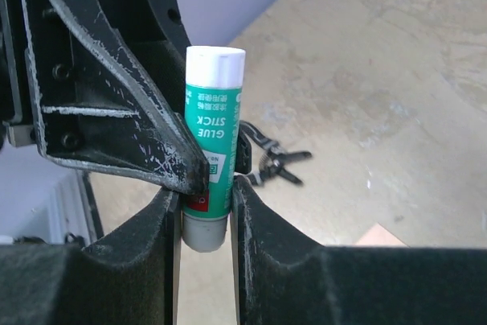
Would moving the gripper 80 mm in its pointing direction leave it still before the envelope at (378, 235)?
yes
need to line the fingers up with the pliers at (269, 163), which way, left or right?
right
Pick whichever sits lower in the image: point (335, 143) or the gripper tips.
the gripper tips
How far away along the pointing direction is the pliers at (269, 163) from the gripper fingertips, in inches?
9.7
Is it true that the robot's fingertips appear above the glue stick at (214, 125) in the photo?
no
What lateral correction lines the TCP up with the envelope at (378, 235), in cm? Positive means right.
+18.6
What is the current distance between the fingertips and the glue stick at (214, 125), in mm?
46
